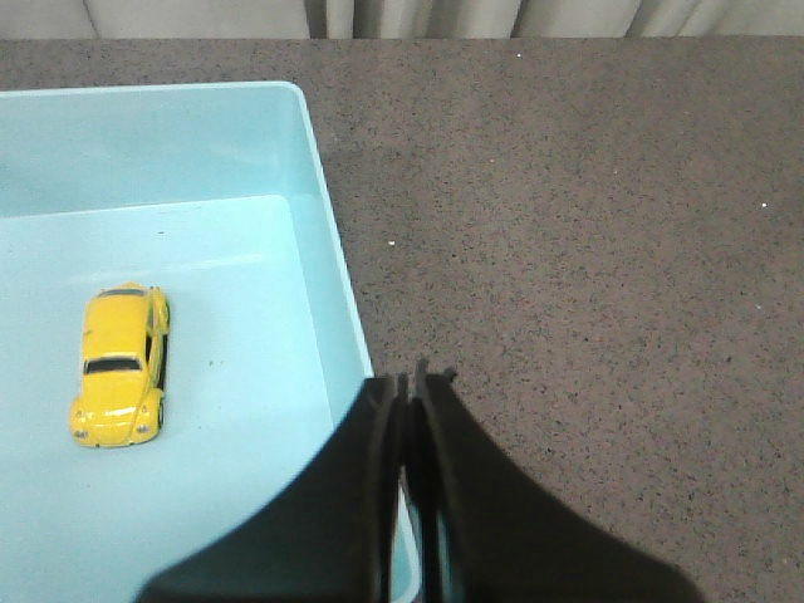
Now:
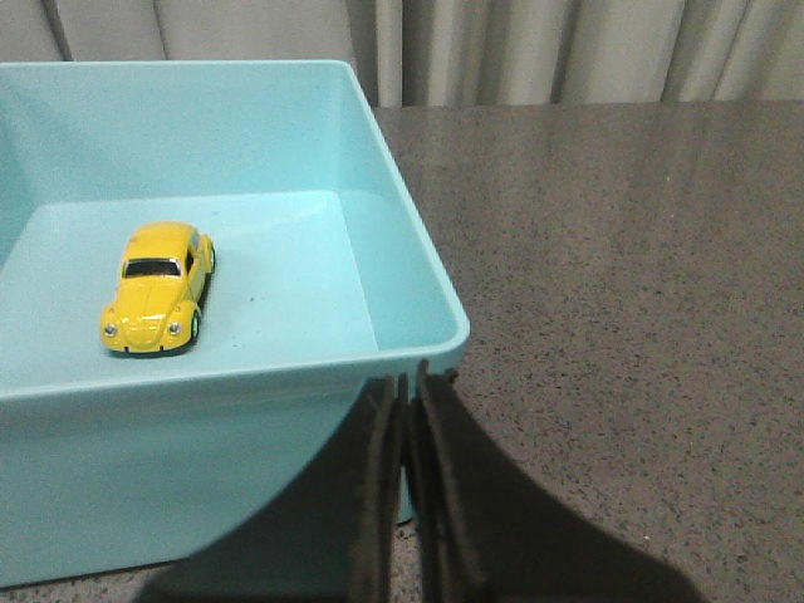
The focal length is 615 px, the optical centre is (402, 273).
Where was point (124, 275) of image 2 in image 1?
[86, 372]
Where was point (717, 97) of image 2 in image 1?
[684, 32]
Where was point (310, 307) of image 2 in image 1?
[268, 371]
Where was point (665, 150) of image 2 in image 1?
[618, 122]
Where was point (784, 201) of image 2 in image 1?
[716, 206]
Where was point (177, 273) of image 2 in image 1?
[138, 367]
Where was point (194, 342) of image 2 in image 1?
[160, 428]
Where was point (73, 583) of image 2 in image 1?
out of view
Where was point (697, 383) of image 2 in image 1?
[603, 454]
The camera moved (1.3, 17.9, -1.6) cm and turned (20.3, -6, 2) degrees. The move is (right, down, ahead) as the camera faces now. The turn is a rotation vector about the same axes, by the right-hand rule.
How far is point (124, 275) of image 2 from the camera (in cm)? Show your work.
Match in image 1: (86, 372)
Lens distortion: small
With the camera's turn undone = (86, 372) rotated by (-20.3, 6, -2) degrees = (136, 620)
Shift in y = 620 - 275 = 345 px
Pixels from centre = 620 - 273 = 347 px
Depth = (focal length · move down - pixels from centre · move ahead) / shift = (615 · 17.9 - 347 · (-1.6)) / 345 = (11008.5 - (-555.2)) / 345 = 11563.7 / 345 = 33.5 cm
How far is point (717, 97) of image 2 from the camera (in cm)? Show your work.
Match in image 1: (684, 32)
Lens distortion: small
With the camera's turn undone = (684, 32) rotated by (-20.3, 6, -2) degrees = (737, 245)
Shift in y = 245 - 97 = 148 px
Pixels from centre = 245 - 273 = -28 px
Depth = (focal length · move down - pixels from centre · move ahead) / shift = (615 · 17.9 - (-28) · (-1.6)) / 148 = (11008.5 - 44.8) / 148 = 10963.7 / 148 = 74.1 cm
